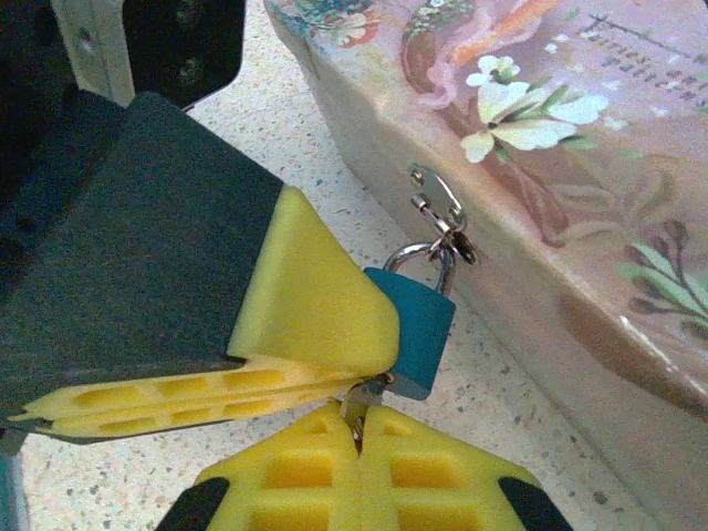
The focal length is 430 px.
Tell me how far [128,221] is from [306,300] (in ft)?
0.102

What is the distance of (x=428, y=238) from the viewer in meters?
0.157

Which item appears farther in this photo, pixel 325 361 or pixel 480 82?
pixel 480 82

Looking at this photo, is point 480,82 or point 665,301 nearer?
point 665,301

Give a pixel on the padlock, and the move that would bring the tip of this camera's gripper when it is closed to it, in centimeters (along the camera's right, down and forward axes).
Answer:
[423, 330], offset (1.4, -2.1, 0.7)

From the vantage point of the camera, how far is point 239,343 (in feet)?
0.212

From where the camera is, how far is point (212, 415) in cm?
9.4

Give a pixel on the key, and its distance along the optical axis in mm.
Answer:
(363, 398), 94 mm

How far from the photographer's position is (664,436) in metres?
0.082

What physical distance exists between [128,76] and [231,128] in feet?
0.542

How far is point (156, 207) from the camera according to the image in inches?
2.72

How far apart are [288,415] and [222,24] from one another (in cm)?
13.9

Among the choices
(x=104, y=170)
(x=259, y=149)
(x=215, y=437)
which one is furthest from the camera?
(x=259, y=149)

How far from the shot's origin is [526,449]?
0.463ft

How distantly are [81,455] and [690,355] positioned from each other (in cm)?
22.4

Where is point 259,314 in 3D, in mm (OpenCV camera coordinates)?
(-15, 7, 68)

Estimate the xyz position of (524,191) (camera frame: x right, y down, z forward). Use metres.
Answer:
(0.035, -0.016, 0.089)

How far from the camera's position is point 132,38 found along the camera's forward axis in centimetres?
10.8

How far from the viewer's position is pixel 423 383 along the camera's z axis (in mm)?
98
